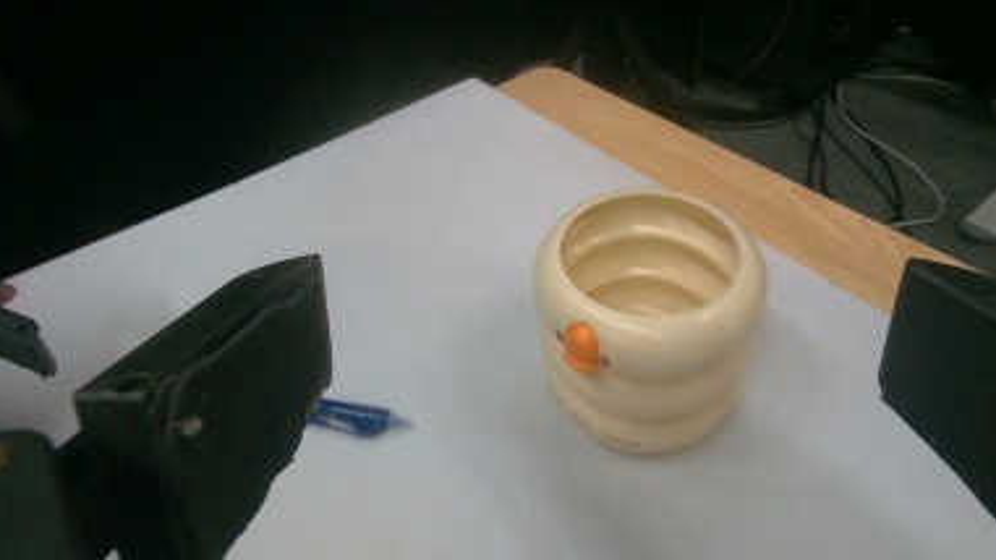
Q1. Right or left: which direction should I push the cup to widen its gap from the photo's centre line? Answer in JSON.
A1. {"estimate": "right"}

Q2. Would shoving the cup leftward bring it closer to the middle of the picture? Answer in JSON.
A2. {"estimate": "yes"}

